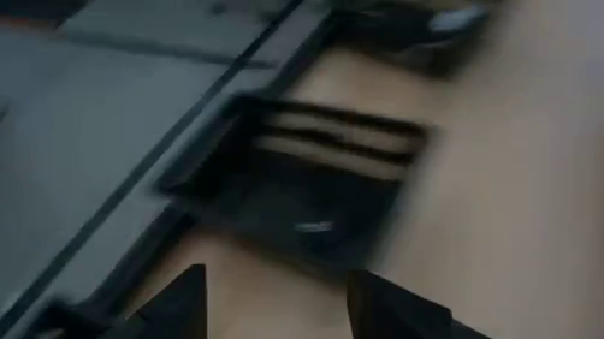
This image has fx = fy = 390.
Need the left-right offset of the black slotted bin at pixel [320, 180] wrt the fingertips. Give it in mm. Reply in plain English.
The left/right gap between the gripper fingers and the black slotted bin at pixel [320, 180] measures 33 mm right.
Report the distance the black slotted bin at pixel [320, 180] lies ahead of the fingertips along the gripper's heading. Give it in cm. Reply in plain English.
The approach depth from the fingertips to the black slotted bin at pixel [320, 180] is about 18.9 cm.
